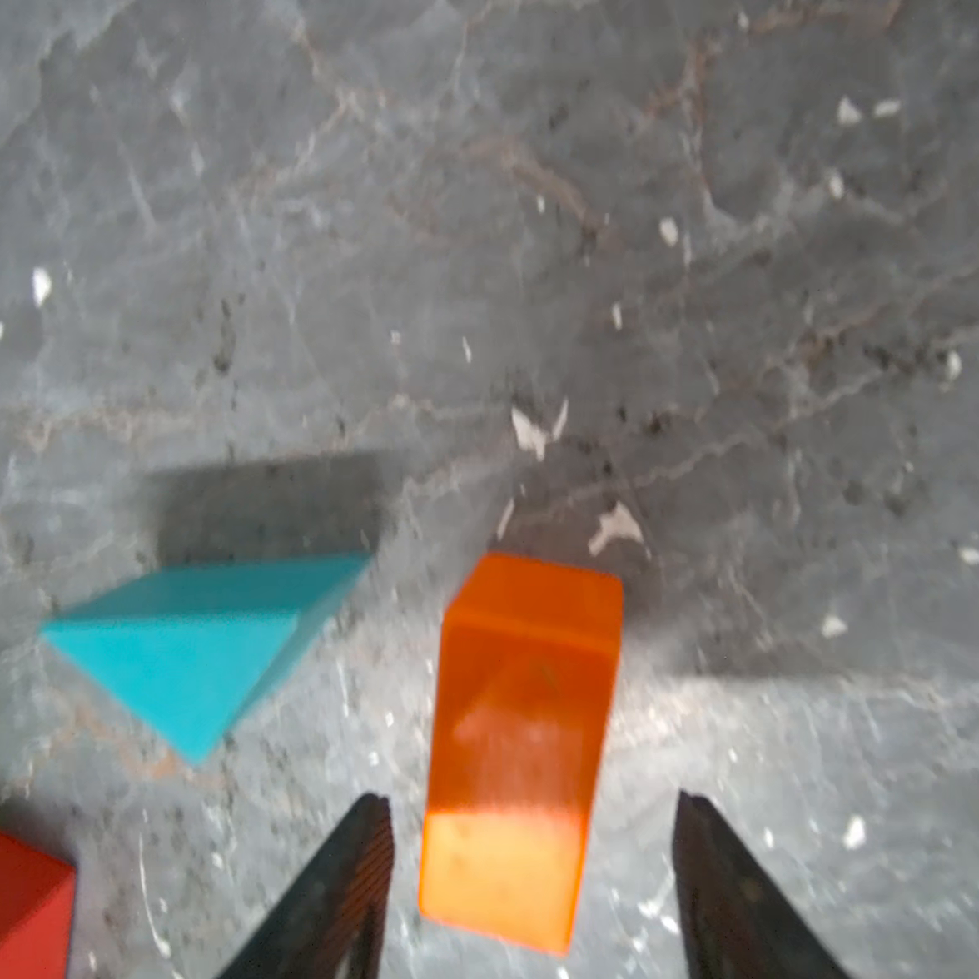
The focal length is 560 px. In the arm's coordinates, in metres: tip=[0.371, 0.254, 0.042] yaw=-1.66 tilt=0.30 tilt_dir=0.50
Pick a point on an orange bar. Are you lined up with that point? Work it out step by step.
Orange bar: at (523, 690)
Where the gripper would land: (549, 820)
Offset right in the image: about -0.004 m
Offset up in the image: about 0.024 m
Image right, in the arm's axes = (cos(yaw), sin(yaw)) = (cos(-1.66), sin(-1.66)) = (-0.089, -0.996)
Image up, in the arm's axes = (-sin(yaw), cos(yaw)) = (0.996, -0.089)
Move = offset right * image right + offset up * image up = -0.004 * (-0.089, -0.996) + 0.024 * (0.996, -0.089) = (0.024, 0.002) m
Goal = tip + move = (0.371, 0.254) + (0.024, 0.002) = (0.395, 0.256) m
Length of the move = sqrt(0.024^2 + 0.002^2) = 0.024 m
Lined up (within 0.02 m)? 0.024 >= 0.02, so no
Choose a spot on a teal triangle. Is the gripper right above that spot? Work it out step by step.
Teal triangle: at (201, 639)
Where the gripper would land: (549, 820)
Offset right in the image: about -0.062 m
Offset up in the image: about 0.027 m
Image right, in the arm's axes = (cos(yaw), sin(yaw)) = (cos(-1.66), sin(-1.66)) = (-0.089, -0.996)
Image up, in the arm's axes = (-sin(yaw), cos(yaw)) = (0.996, -0.089)
Move = offset right * image right + offset up * image up = -0.062 * (-0.089, -0.996) + 0.027 * (0.996, -0.089) = (0.032, 0.059) m
Goal = tip + move = (0.371, 0.254) + (0.032, 0.059) = (0.403, 0.313) m
Length of the move = sqrt(0.032^2 + 0.059^2) = 0.067 m
Lined up (within 0.02 m)? 0.067 >= 0.02, so no
